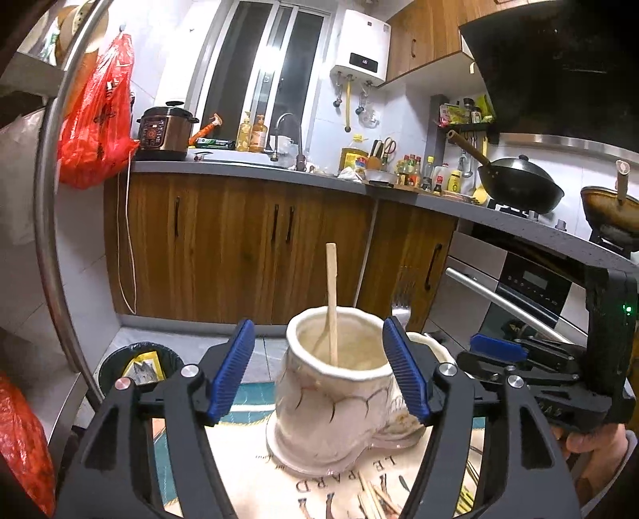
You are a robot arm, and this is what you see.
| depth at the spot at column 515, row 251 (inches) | 18 |
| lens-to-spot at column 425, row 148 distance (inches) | 53 |
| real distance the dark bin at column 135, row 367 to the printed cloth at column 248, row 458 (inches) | 22 |
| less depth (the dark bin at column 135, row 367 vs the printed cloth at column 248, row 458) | printed cloth |
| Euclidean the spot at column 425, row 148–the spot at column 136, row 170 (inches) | 62 |
